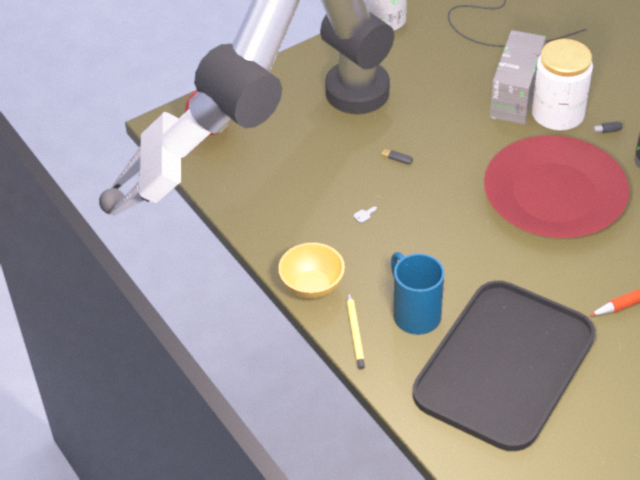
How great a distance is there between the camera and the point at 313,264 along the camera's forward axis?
202.2 cm

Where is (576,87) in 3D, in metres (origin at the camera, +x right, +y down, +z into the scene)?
(0.406, -0.241, 2.145)

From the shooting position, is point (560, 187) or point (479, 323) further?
point (560, 187)

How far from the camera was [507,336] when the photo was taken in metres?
1.930

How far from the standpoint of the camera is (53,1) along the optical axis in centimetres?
366.5

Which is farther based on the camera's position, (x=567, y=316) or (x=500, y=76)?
(x=500, y=76)

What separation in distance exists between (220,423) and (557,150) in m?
0.886

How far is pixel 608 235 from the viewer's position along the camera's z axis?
206.0cm

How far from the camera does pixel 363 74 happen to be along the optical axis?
221.9 cm

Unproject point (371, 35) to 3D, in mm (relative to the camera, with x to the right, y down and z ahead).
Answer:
(81, -324, 2145)

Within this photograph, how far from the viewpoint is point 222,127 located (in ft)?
6.130

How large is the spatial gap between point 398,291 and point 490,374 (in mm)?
172

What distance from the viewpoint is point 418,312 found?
190.3 cm

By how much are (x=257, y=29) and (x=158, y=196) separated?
277mm

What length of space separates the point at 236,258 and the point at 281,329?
32.51 inches

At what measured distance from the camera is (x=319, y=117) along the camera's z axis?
225.3cm

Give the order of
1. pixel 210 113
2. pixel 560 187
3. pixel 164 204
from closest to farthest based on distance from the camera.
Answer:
pixel 210 113, pixel 560 187, pixel 164 204

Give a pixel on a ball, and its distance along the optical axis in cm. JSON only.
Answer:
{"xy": [110, 199], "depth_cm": 199.8}
